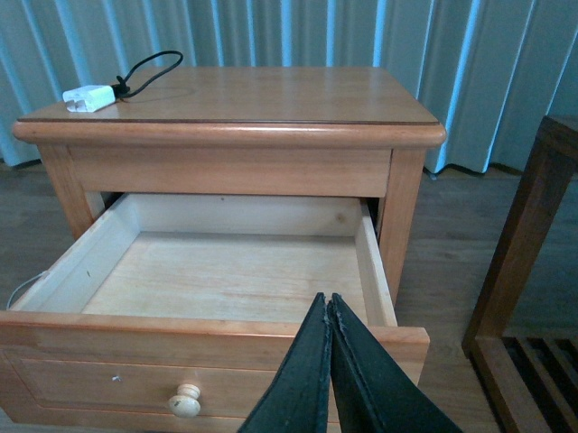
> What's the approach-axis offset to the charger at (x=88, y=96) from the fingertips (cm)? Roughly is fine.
36
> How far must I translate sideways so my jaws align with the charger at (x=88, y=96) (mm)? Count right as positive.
-245
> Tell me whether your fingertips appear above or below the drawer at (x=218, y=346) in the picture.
above
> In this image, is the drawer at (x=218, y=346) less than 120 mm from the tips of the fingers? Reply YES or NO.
NO
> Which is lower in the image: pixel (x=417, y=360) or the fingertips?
pixel (x=417, y=360)
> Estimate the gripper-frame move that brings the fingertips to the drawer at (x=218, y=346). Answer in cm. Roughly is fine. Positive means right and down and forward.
(-6, 15, 11)
